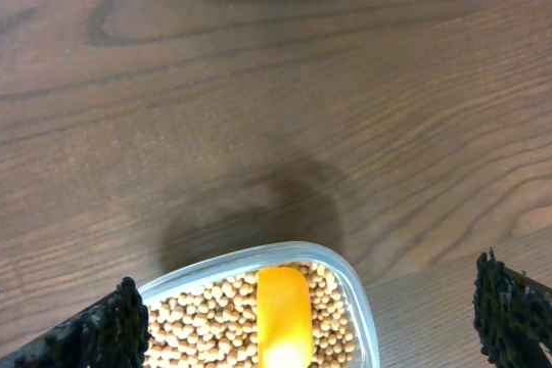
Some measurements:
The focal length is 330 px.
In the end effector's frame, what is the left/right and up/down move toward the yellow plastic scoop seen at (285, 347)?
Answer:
left by 0.7 cm, down by 8.7 cm
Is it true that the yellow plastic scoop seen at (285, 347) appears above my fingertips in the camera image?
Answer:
no
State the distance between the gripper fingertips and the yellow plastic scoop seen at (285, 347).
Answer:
roughly 10.3 cm
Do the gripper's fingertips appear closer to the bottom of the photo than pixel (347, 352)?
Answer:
no
